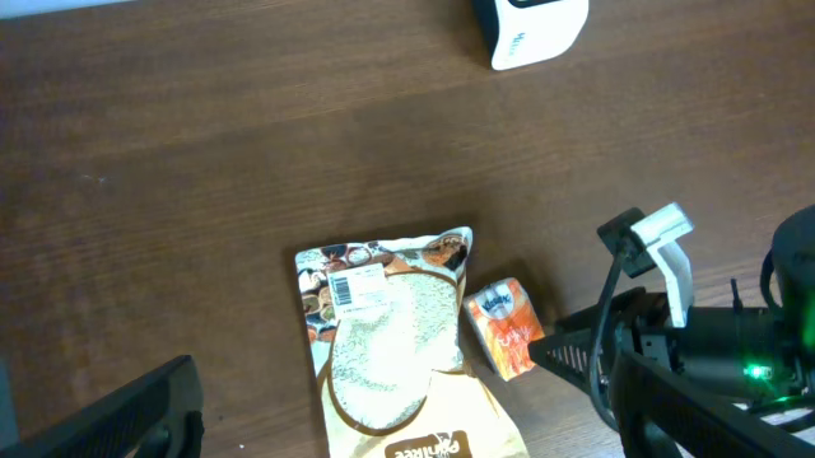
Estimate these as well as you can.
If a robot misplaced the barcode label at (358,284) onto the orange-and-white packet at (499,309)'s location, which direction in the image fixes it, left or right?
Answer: Left.
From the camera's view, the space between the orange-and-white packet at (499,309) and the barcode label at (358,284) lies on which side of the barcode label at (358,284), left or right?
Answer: Right.
